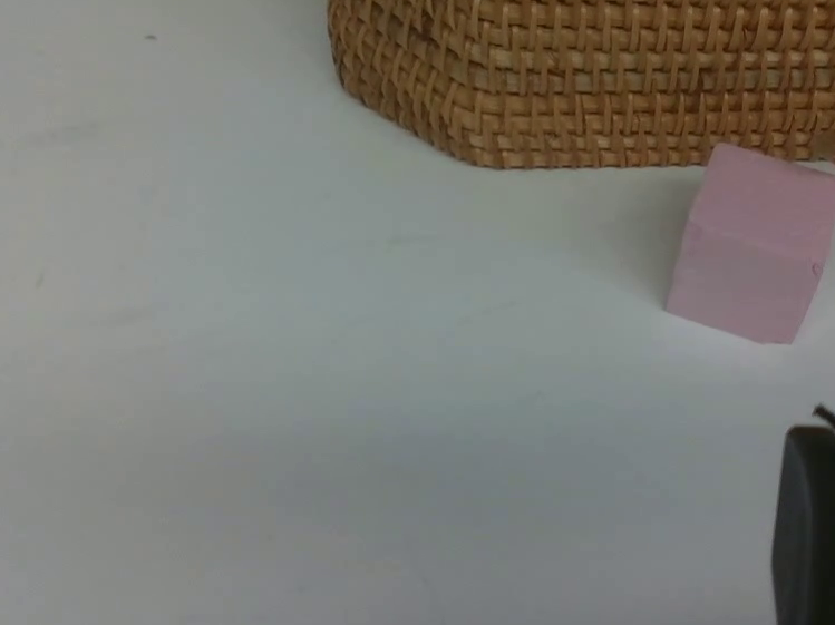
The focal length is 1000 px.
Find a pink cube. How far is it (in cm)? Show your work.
Pixel: (769, 201)
Edges: (730, 332), (780, 160)
Size in pixels = sqrt((780 - 730)^2 + (332 - 160)^2) = 179 px
True size ≈ 4.7 cm
Distance = focal length * true size / size in pixels = 1000 * 4.7 / 179 = 26.3 cm
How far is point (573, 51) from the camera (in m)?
0.27
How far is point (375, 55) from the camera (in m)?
0.30
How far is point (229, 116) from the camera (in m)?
0.31
